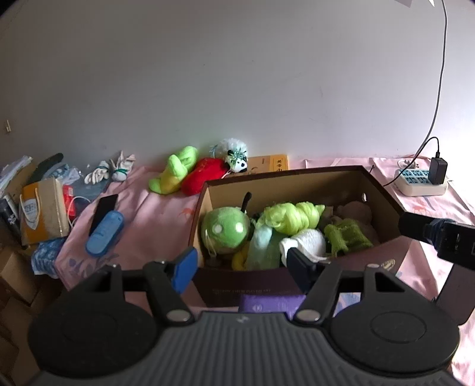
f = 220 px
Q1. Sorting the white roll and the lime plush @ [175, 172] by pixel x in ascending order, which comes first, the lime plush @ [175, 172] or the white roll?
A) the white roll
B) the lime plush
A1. B)

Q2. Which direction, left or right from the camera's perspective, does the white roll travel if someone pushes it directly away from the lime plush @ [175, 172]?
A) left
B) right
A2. B)

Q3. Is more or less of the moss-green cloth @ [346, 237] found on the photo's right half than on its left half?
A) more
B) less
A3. A)

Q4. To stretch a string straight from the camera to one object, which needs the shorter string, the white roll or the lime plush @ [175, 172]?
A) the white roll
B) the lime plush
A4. A)

